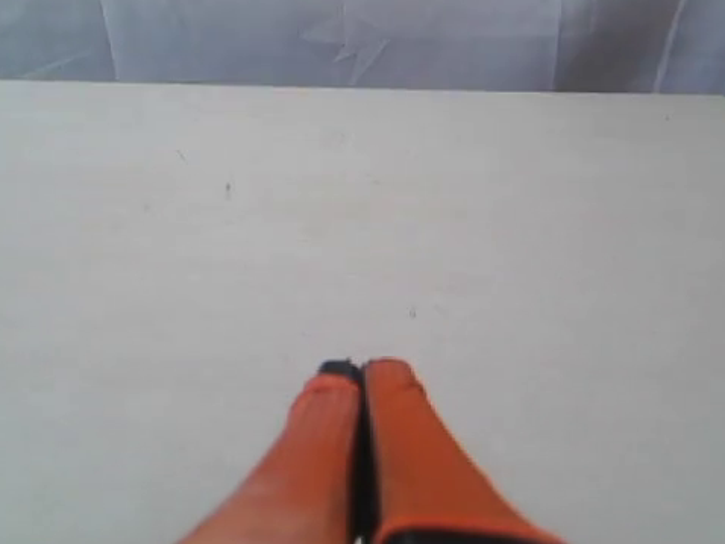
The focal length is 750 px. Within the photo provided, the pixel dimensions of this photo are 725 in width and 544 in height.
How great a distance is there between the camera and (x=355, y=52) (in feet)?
2.50

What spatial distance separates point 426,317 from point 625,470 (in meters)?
0.13

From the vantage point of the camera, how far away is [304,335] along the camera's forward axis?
41.9 centimetres

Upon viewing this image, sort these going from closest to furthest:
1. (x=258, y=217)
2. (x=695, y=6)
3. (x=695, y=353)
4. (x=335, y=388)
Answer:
1. (x=335, y=388)
2. (x=695, y=353)
3. (x=258, y=217)
4. (x=695, y=6)

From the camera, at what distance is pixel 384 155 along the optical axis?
1.902 feet

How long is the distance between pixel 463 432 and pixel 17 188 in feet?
1.18

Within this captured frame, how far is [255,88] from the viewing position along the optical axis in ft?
2.20

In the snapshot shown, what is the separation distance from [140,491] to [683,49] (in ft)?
2.22

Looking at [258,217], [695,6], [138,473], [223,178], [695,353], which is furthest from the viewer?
[695,6]

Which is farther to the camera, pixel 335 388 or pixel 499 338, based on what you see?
pixel 499 338

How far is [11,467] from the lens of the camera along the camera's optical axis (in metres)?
0.35

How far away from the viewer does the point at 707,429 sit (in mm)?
375

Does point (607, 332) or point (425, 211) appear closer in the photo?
point (607, 332)

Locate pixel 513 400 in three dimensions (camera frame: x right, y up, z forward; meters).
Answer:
(0.077, -0.065, 0.386)

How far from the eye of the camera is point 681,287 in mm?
462

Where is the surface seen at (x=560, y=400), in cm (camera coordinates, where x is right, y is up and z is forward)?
(10.1, -6.5, 38.7)

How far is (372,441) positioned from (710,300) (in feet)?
1.34

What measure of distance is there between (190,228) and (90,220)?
6.7cm

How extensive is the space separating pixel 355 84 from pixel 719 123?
1.159 feet

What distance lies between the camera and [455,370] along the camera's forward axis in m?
0.40

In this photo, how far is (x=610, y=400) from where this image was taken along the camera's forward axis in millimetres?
388

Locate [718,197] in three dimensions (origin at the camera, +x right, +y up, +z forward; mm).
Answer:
(260, 55, 545)

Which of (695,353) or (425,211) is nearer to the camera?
(695,353)
